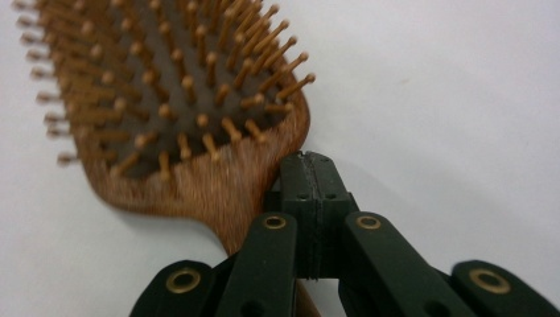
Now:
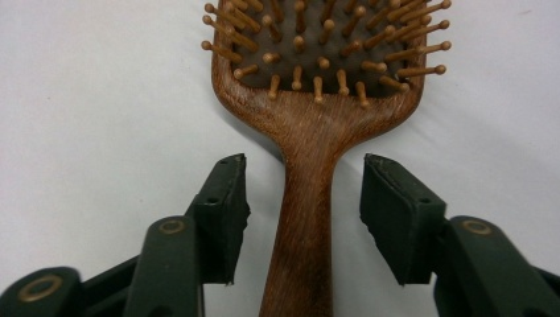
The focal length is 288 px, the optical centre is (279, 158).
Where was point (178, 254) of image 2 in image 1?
on the gripper
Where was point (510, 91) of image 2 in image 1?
[392, 155]
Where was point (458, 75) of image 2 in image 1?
[343, 139]
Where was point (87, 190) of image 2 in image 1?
out of view
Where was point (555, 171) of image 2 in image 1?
[438, 236]
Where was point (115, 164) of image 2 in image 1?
out of view
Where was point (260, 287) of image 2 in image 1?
out of view
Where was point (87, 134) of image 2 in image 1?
out of view
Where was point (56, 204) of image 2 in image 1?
out of view
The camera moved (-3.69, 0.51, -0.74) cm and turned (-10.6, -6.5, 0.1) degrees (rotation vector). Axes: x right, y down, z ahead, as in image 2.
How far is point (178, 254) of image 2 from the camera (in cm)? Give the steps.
Match in image 1: it moves with the camera, so can't triangulate
Estimated depth ≈ 5.6 cm
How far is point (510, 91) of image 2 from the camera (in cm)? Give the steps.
Match in image 1: (392, 155)
Lens distortion: small
Corrected for the turn = (392, 155) rotated by (10.6, 6.5, -0.1) degrees = (434, 99)
Disparity in x = 434 - 510 = -76 px
Pixels from centre = 434 - 279 = 155 px
Depth = (focal length * move right - pixels from centre * move ahead) / disparity = (288 * (-3.69) - 155 * (-0.74)) / (-76) = (-1062.72 - (-114.7)) / (-76) = -948.02 / (-76) = 12.5 cm
